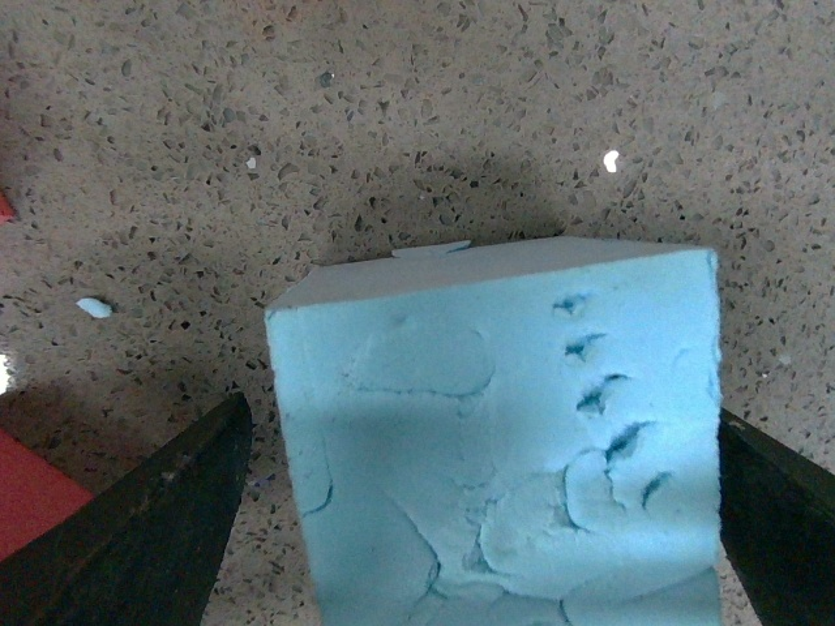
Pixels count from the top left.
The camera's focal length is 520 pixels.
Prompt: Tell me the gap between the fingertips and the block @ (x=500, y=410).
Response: About 1.3 in.

